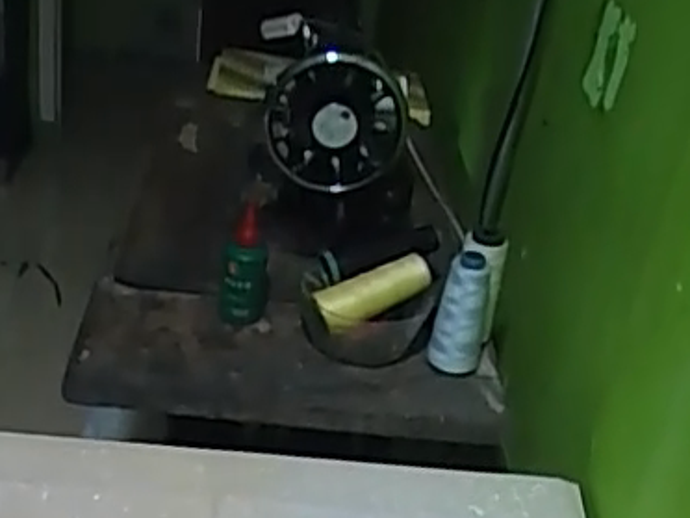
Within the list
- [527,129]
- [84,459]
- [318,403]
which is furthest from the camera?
[527,129]

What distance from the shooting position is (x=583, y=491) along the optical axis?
2.622 ft

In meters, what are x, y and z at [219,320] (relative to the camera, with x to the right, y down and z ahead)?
(-0.116, 0.057, 0.961)

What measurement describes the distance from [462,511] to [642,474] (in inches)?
5.10

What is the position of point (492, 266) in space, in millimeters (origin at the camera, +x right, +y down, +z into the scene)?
(126, 7, 906)

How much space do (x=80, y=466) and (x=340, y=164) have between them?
388 millimetres

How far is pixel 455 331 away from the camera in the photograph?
922mm

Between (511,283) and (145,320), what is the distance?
15.51 inches

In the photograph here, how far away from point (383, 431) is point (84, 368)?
26.8 cm

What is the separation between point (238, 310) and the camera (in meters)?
0.961

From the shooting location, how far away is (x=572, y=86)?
97.8 cm

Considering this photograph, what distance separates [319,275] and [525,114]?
0.894 ft

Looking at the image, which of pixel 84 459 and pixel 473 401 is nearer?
pixel 84 459

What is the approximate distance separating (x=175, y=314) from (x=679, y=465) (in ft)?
1.551

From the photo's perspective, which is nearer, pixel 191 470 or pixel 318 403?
pixel 191 470

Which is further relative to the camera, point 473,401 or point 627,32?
point 473,401

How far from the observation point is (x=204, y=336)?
0.943 meters

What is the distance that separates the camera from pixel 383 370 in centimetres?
95.3

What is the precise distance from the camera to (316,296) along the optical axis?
0.923 m

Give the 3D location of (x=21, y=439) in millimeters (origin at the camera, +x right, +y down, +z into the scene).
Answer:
(-245, 136, 774)

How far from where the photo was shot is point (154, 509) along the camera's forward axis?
2.423 feet

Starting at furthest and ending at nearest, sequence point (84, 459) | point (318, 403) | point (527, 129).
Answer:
point (527, 129) > point (318, 403) > point (84, 459)

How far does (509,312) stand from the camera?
114.4 centimetres
